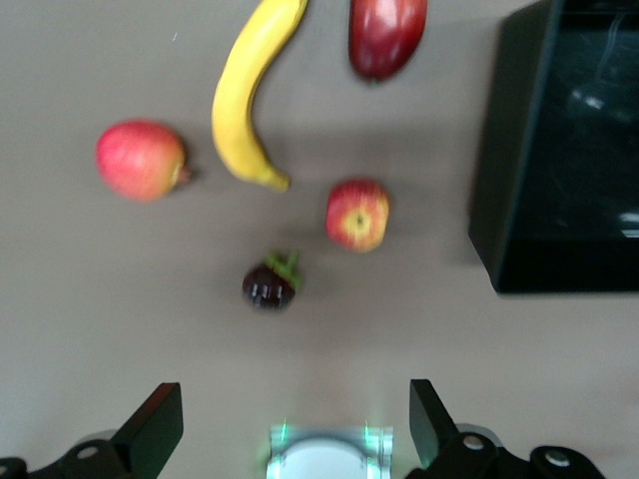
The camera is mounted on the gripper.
Between point [247, 411] and the mangosteen at pixel [268, 284], the one that lies farther from the camera is point [247, 411].
The camera is separated from point [530, 384] by 55.1 cm.
Along the camera's viewing axis, point [22, 240] is 47.6 cm out.
Comparing how far point [32, 373] and point [411, 157] are from the camera, the nearer is point [411, 157].
Point [215, 43] appears at a camera distance of 37.0 cm.
The direct distance between point [32, 373] and the mangosteen at pixel [268, 284] works out to 43.3 cm.
The 3D distance between point [530, 384] and point [247, 411] comes to 42.3 cm.
